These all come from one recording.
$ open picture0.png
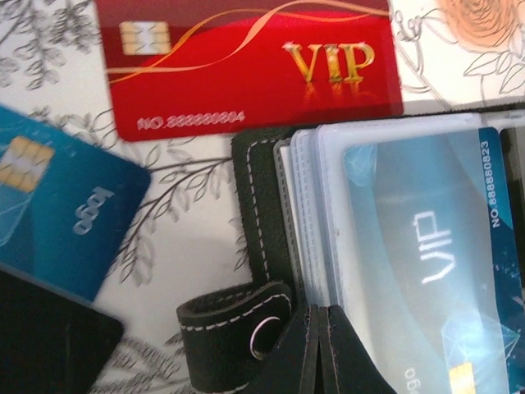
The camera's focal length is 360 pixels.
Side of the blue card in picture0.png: left.
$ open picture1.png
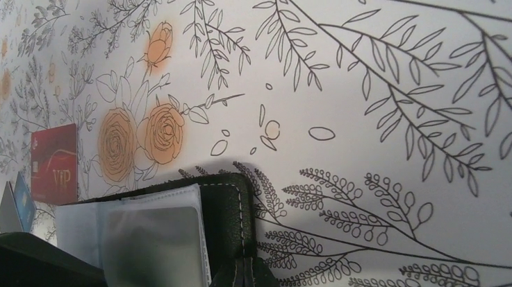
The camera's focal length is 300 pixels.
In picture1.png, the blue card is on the left.
